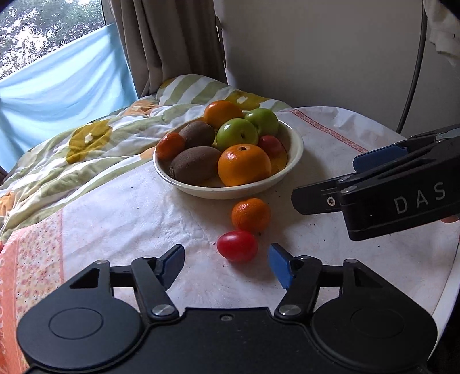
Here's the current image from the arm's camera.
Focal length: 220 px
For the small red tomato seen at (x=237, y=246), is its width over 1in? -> yep
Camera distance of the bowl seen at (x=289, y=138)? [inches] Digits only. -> 11.4
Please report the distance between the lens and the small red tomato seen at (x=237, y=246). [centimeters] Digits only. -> 17.8
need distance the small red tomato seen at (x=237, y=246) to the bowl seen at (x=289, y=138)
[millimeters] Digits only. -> 186
